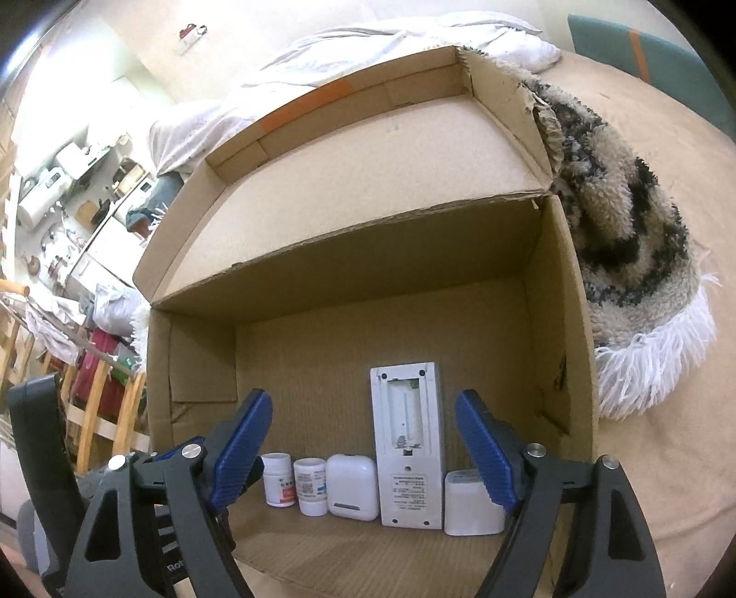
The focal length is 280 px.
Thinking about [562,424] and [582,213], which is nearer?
[562,424]

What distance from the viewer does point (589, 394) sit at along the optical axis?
7.1 centimetres

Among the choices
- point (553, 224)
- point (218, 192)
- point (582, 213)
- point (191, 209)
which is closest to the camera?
point (553, 224)

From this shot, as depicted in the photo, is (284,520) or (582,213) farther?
(284,520)

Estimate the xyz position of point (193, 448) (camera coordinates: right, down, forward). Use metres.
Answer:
(-0.053, 0.039, 0.068)

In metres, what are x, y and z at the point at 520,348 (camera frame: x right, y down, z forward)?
(0.101, 0.019, 0.166)

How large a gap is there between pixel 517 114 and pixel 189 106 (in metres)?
0.630

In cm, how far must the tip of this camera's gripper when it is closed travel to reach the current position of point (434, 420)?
5.8

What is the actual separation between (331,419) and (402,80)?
0.287 m

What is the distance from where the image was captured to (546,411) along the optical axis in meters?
0.135

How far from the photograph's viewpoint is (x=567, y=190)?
0.472 ft

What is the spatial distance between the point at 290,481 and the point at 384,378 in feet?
0.416

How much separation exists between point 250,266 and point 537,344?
0.570ft

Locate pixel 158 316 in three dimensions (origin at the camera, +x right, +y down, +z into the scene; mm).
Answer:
(-173, -2, 190)

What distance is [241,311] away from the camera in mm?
219

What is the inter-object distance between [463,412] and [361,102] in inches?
9.75

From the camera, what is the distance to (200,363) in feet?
0.740

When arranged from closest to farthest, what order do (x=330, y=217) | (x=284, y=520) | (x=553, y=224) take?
(x=553, y=224) → (x=330, y=217) → (x=284, y=520)

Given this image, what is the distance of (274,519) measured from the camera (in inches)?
6.82

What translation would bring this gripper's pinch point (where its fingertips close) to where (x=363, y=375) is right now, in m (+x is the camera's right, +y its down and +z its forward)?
(-0.004, 0.005, 0.079)

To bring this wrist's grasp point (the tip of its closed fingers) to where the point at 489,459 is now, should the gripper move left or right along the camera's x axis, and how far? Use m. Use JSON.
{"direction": "right", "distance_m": 0.037}

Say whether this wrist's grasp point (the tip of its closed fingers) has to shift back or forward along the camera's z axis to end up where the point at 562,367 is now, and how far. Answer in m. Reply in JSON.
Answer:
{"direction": "back", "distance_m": 0.027}

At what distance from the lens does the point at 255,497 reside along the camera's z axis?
0.211 m

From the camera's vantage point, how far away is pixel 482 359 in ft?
0.575

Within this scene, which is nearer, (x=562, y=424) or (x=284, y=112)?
(x=562, y=424)

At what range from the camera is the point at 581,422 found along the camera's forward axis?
0.077 meters

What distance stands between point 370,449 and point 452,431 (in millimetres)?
62
